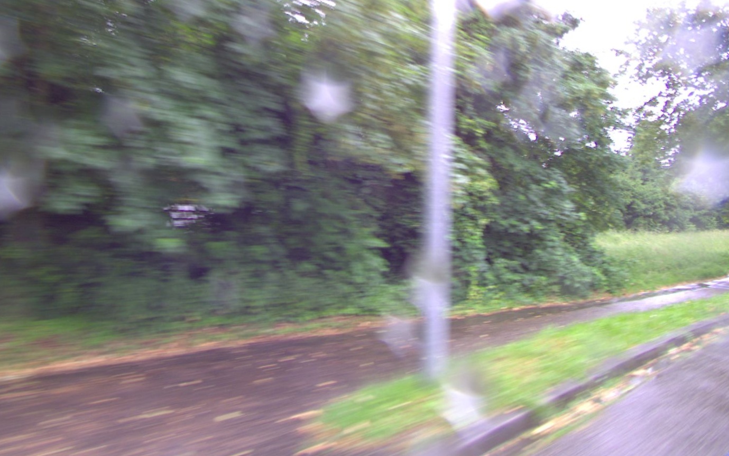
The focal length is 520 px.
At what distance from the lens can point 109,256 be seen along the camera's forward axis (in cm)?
801

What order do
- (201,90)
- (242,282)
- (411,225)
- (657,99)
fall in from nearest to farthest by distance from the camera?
(201,90) → (242,282) → (411,225) → (657,99)

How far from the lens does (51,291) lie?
26.8 feet

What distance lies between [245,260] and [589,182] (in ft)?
50.6

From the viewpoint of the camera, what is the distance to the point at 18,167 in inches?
248

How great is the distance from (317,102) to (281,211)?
3.37 metres

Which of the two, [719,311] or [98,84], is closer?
[98,84]

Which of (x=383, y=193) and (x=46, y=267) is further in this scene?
(x=383, y=193)

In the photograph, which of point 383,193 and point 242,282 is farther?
point 383,193

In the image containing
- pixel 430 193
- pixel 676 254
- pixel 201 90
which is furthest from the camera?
pixel 676 254

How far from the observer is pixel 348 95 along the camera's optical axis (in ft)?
25.5

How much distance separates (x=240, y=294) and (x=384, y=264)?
654 cm

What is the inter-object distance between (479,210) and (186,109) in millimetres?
9288

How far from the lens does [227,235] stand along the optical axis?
8960 millimetres

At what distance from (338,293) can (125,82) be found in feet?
16.7

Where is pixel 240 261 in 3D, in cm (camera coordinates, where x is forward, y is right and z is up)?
(897, -216, -56)

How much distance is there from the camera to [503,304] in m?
13.4

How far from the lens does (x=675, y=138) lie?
25.6 m

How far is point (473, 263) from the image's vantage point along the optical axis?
13.5 meters

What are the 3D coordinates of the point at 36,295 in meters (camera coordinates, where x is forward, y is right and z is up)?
(7.59, -5.03, -1.00)

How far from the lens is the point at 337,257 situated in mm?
10511

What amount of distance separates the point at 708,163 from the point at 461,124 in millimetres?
19352

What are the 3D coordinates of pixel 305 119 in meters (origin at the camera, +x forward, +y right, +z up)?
(8.59, -0.98, 1.73)
